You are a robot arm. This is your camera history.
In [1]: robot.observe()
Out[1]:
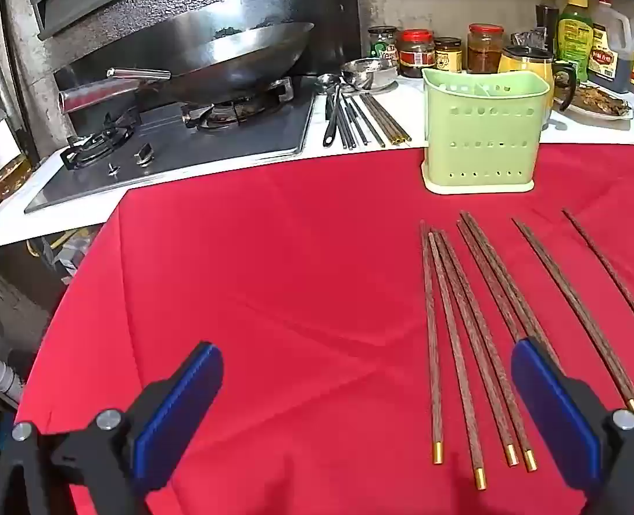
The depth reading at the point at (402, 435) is 8.8 inches.
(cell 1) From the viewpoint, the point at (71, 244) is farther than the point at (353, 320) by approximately 24.2 inches.
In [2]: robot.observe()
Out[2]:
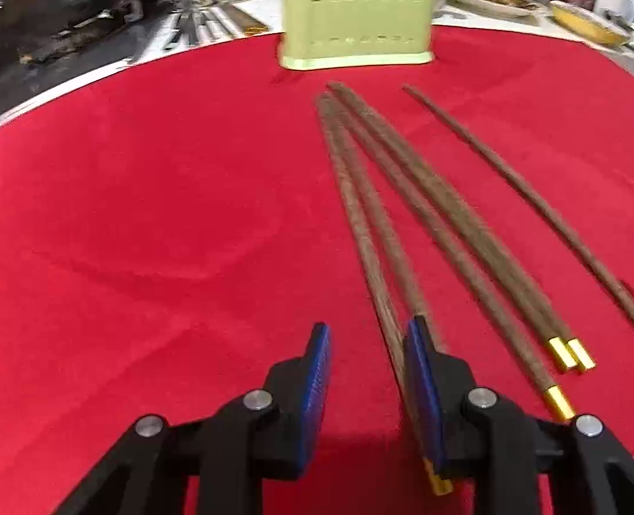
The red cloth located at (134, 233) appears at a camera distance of 6.9 inches.
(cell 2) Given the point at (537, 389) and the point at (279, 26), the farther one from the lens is the point at (279, 26).
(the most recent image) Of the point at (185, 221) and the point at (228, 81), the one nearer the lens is the point at (185, 221).
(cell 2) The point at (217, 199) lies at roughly 7.3 inches from the camera.
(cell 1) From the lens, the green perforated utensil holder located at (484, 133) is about 13.4 inches away.
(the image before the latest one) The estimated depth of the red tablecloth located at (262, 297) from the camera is 13.4 inches.
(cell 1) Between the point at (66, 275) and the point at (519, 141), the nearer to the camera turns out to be the point at (519, 141).
